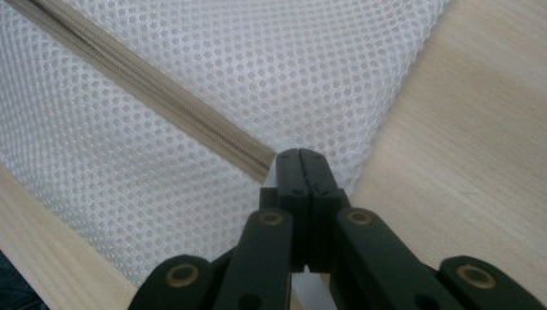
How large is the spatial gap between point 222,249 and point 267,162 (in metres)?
0.032

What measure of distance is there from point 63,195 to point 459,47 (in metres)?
0.170

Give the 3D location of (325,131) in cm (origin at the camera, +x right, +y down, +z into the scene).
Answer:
(1.8, -0.8, 9.6)

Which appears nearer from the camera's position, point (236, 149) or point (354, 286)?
point (354, 286)

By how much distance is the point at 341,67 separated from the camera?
3.85 inches

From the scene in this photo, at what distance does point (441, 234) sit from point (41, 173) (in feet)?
0.552

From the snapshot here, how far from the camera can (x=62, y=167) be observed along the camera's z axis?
10.9 centimetres

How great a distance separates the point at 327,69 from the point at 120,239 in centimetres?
9.3

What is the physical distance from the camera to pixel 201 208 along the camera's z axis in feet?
0.312

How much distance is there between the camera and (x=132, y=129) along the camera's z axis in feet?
0.327

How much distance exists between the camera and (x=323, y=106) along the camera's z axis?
0.096 m

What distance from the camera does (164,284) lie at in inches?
2.07

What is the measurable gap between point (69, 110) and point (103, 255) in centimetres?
5.5

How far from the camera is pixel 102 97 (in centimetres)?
10.3

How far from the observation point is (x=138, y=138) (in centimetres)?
9.9

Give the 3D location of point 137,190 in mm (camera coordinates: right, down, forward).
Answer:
(-48, 13, 99)

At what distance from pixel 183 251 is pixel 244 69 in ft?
0.219

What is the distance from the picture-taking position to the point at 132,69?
11.1 centimetres

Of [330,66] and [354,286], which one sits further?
[330,66]

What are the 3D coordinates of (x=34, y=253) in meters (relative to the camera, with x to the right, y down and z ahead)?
(-0.105, 0.043, 0.122)

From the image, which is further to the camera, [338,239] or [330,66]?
[330,66]
